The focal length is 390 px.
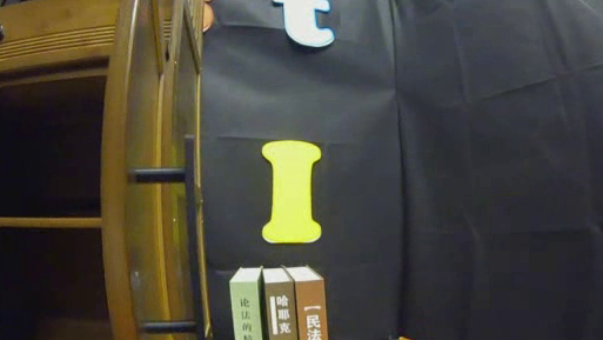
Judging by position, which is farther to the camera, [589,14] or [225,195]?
[225,195]

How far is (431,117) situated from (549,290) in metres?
0.658

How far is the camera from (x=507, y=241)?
804 mm

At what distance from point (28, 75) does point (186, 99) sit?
0.286m

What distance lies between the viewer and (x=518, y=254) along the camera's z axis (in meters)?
0.767

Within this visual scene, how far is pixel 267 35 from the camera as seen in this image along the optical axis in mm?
1169

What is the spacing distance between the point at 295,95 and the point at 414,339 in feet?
3.116

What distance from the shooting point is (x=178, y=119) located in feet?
1.760

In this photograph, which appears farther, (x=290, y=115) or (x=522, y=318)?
(x=290, y=115)

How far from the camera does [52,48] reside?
437mm

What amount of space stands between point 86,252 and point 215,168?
1.503ft

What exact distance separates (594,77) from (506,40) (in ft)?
0.939

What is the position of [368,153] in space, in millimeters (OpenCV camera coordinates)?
(213, -59, 1187)

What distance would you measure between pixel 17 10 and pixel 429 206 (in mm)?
1136

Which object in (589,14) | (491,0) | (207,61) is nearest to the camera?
(589,14)

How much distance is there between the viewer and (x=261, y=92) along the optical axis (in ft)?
3.696

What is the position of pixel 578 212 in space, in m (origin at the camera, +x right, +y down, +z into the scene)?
(0.585, 0.097, 0.637)

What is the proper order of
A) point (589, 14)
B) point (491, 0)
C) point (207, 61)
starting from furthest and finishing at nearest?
point (207, 61) > point (491, 0) > point (589, 14)

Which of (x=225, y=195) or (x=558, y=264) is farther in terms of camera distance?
(x=225, y=195)

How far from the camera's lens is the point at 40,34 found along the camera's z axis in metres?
0.439

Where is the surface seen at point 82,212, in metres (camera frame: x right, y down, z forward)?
(-0.441, 0.096, 0.670)

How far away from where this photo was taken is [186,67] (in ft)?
2.039

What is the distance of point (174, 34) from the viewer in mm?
492
